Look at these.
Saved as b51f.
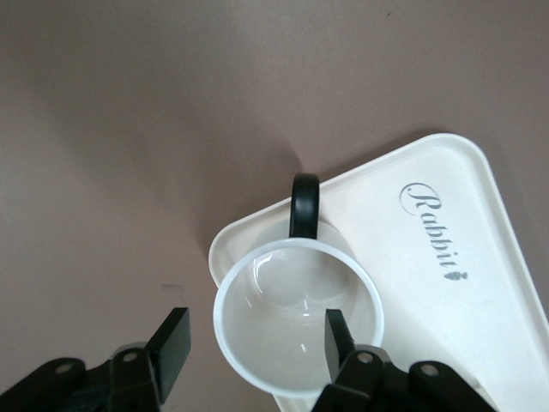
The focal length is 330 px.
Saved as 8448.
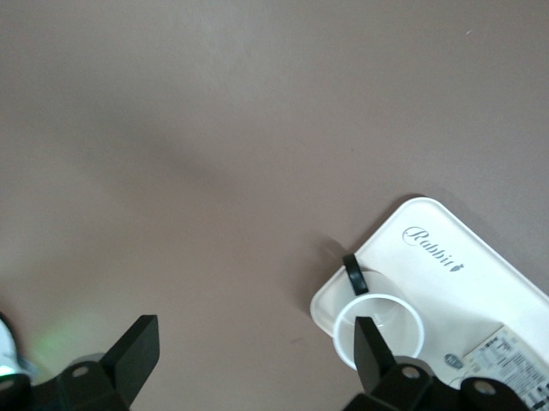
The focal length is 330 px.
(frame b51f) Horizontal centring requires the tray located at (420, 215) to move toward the left.
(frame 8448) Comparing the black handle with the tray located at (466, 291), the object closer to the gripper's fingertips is the black handle.
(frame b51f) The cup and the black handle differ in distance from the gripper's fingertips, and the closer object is the black handle.
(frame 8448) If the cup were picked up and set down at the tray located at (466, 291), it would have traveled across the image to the right.
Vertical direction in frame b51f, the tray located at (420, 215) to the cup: down.
